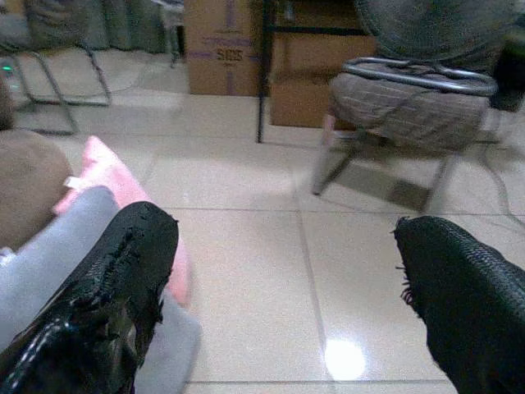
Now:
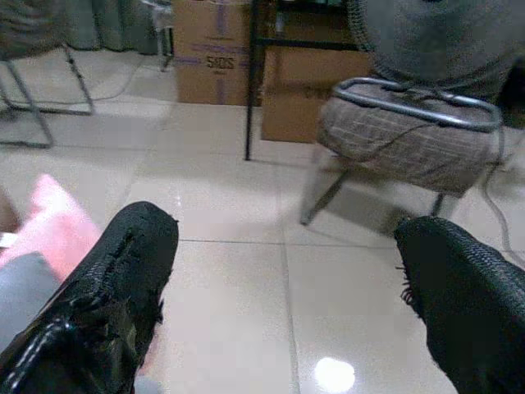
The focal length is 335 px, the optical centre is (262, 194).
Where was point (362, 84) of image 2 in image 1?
[368, 63]
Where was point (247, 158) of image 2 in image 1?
[259, 141]
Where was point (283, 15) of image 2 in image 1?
[292, 4]
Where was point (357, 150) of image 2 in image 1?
[366, 117]
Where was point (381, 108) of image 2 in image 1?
[387, 79]
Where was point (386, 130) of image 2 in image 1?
[392, 97]
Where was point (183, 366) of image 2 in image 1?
[215, 309]
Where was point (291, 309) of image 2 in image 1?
[309, 263]
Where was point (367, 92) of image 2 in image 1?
[373, 68]
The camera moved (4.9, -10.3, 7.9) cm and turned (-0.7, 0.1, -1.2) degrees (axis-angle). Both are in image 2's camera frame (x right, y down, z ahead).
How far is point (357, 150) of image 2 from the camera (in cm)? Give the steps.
Match in image 1: (366, 117)
Lens distortion: small
With the camera's turn undone = (366, 117) rotated by (0.7, -0.1, 1.2) degrees = (367, 115)
Parallax in y = 115 − 150 = -35 px
Pixels from centre = 115 − 194 = -79 px
Depth = (focal length × move down − pixels from centre × move ahead) / parallax = (335 × (-10.3) − (-79) × 7.9) / (-35) = (-3450.5 − (-624.1)) / (-35) = -2826.4 / (-35) = 80.8 cm
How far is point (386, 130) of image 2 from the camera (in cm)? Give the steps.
Match in image 1: (392, 97)
Lens distortion: small
With the camera's turn undone = (392, 97) rotated by (0.7, -0.1, 1.2) degrees = (394, 95)
Parallax in y = 95 − 130 = -35 px
Pixels from centre = 95 − 194 = -99 px
Depth = (focal length × move down − pixels from centre × move ahead) / parallax = (335 × (-10.3) − (-99) × 7.9) / (-35) = (-3450.5 − (-782.1)) / (-35) = -2668.4 / (-35) = 76.2 cm
